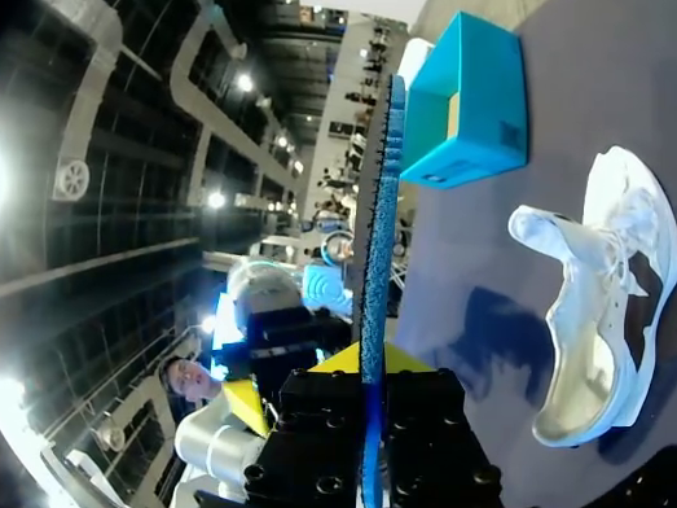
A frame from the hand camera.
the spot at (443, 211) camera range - 0.69m.
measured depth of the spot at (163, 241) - 5.40m.
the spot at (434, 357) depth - 0.63m.
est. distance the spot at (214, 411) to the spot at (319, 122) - 7.75m.
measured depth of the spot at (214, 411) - 0.46m.
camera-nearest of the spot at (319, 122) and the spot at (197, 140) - The spot at (197, 140).
